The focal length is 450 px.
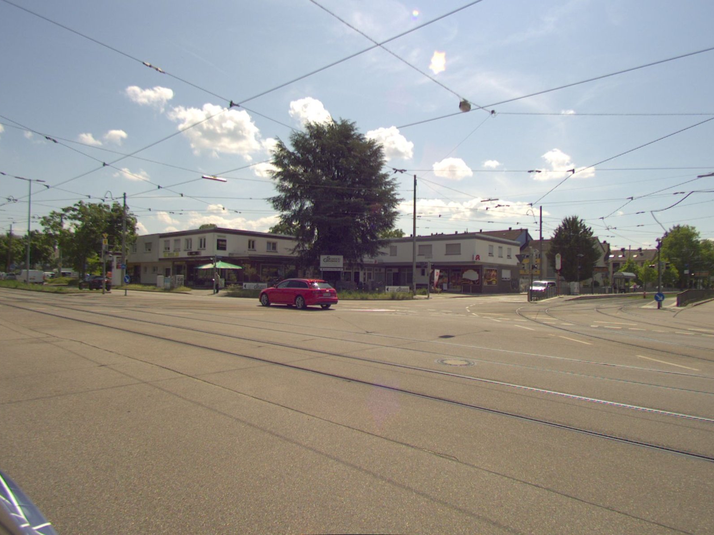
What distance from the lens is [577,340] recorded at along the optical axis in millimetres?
11731

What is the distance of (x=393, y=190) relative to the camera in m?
46.0

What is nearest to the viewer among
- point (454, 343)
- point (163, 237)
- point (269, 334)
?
point (454, 343)

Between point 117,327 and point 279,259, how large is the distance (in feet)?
130

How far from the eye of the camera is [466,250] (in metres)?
53.9

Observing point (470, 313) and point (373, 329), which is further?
point (470, 313)

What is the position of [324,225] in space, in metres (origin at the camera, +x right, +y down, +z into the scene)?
(-3.33, -4.19, 45.33)

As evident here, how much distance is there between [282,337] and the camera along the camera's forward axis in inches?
450

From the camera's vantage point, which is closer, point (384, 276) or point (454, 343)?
point (454, 343)

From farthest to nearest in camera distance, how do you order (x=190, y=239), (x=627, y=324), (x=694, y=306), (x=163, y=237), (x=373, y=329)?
(x=163, y=237) > (x=190, y=239) > (x=694, y=306) > (x=627, y=324) > (x=373, y=329)

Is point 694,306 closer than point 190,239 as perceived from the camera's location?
Yes

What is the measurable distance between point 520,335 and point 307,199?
35388 millimetres

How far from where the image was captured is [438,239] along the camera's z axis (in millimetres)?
56451

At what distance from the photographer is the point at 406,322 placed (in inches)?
622

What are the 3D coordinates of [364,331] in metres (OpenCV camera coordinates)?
(0.23, 1.81, 12.89)

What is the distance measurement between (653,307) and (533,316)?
546 inches

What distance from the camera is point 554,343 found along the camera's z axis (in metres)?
10.9

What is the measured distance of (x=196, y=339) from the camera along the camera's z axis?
10.9 metres

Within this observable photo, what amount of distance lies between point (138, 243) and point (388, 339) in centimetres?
6279

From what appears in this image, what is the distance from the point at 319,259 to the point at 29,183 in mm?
28736

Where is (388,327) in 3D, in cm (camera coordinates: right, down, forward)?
(100, 184, 1414)

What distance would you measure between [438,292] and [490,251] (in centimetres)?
1353

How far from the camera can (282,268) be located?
5466cm
